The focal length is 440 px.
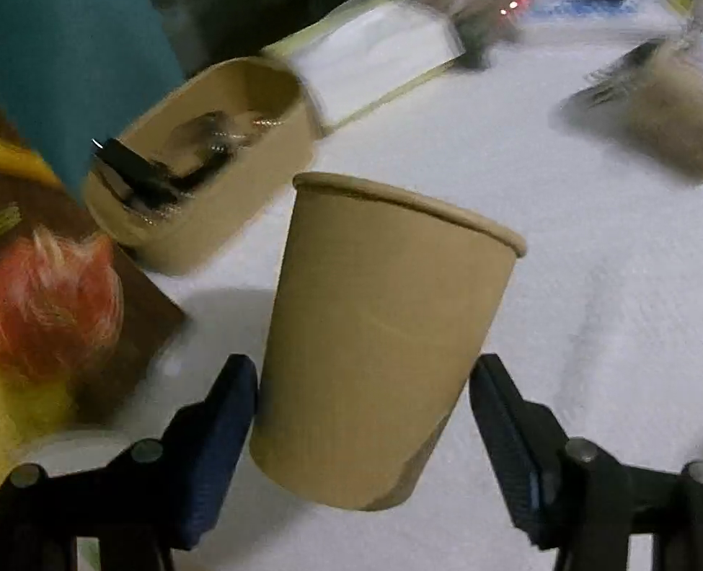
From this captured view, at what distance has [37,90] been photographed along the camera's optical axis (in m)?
0.211

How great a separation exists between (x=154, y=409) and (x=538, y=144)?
0.307m

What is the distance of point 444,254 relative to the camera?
0.098m

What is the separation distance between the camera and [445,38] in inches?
12.30

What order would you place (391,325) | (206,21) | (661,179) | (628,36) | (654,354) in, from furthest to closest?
(206,21) > (628,36) > (661,179) > (654,354) > (391,325)

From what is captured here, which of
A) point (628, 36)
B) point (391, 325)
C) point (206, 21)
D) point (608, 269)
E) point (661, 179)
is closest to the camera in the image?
point (391, 325)

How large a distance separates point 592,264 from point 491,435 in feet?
0.581

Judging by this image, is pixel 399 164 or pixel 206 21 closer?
pixel 399 164

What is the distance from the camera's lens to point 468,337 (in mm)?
107

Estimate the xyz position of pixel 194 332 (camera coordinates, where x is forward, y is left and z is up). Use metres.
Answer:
(0.261, 0.096, -0.030)

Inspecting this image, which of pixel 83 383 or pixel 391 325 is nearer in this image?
pixel 391 325

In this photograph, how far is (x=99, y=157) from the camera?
0.855 feet

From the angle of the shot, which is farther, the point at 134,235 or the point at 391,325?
the point at 134,235

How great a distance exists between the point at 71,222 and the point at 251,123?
18.7 centimetres

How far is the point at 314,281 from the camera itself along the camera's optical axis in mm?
104

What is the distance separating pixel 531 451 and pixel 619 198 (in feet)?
0.779

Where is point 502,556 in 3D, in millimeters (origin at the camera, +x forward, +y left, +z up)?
(172, -69, -129)

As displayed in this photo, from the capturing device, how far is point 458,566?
0.174 metres

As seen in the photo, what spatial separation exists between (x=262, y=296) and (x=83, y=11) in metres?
0.216

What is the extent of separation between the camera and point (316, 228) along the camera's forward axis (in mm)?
103

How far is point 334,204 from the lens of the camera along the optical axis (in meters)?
0.101

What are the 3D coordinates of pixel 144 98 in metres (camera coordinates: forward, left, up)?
(0.286, 0.157, 0.137)

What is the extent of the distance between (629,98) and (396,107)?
0.583ft
